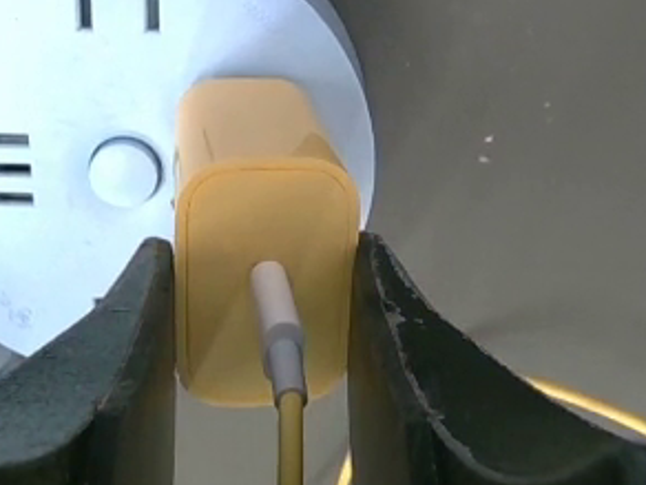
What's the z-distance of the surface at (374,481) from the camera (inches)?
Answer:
4.1 in
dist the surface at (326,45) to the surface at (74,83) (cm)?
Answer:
4.8 cm
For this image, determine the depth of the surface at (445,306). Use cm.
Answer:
22.3 cm
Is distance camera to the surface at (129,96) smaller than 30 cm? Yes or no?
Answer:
yes
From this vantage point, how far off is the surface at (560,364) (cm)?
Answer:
23.2 cm
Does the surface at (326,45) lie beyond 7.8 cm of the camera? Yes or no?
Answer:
yes
